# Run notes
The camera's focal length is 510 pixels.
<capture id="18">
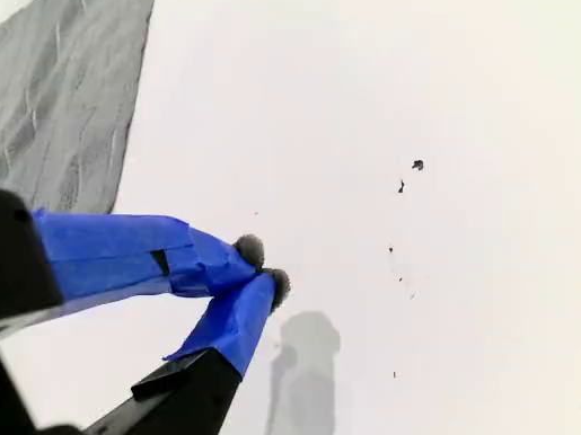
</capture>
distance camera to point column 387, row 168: 17.1cm
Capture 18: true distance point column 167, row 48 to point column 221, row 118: 9.3cm
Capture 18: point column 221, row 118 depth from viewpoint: 24.4cm
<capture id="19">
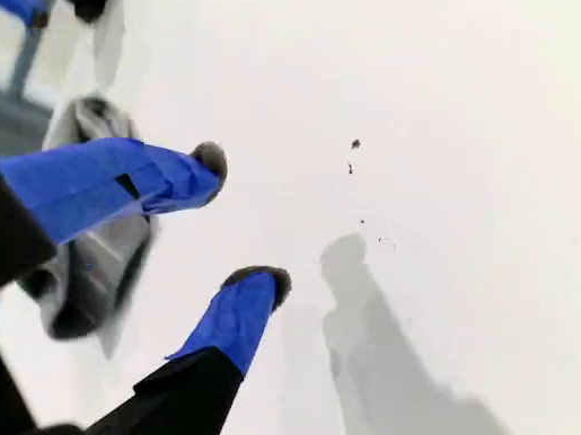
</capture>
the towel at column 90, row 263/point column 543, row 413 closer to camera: point column 543, row 413
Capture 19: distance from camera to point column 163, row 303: 27.5cm
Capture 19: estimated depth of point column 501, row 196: 12.3cm
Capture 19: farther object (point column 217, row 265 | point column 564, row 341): point column 217, row 265
